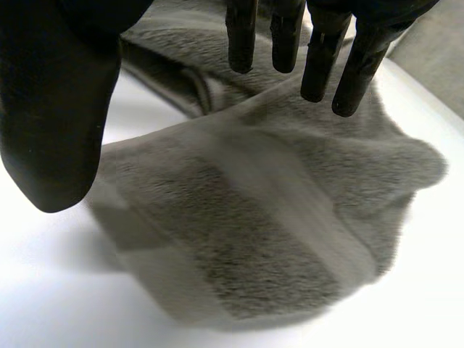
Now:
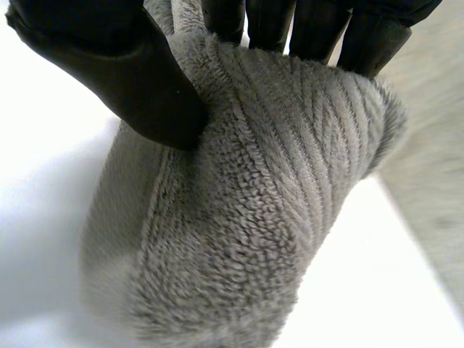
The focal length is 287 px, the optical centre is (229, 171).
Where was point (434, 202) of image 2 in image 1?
out of view
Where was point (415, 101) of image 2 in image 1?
out of view
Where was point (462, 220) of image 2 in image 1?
out of view
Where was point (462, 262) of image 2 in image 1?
out of view
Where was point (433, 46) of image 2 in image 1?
out of view
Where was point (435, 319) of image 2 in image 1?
out of view
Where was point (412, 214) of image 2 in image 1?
out of view
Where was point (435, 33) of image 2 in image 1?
out of view
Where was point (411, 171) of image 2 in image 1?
out of view
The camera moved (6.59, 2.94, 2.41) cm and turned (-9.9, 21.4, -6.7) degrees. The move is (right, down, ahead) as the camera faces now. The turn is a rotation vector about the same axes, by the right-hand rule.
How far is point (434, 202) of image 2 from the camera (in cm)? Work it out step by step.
Same point in image 1: out of view, so can't triangulate
Estimated depth: about 60.9 cm
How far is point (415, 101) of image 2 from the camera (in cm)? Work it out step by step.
Same point in image 1: out of view, so can't triangulate
Estimated depth: about 65.0 cm
